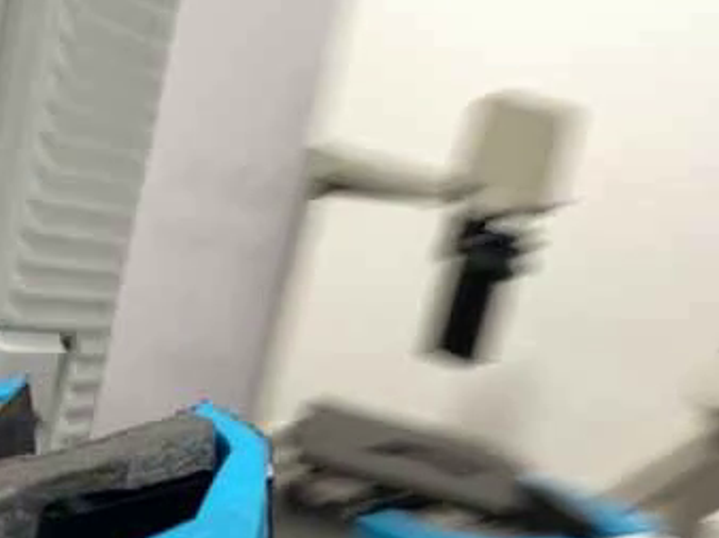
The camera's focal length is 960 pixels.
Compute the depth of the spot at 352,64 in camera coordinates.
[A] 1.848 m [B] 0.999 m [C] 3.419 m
[B]
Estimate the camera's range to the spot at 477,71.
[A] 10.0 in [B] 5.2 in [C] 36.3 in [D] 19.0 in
[C]
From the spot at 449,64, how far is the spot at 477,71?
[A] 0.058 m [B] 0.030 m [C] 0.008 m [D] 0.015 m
[B]
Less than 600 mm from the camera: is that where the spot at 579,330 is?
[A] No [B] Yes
[A]
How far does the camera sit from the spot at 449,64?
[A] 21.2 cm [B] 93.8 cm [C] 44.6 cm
[B]
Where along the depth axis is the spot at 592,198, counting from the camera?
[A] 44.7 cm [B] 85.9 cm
[B]
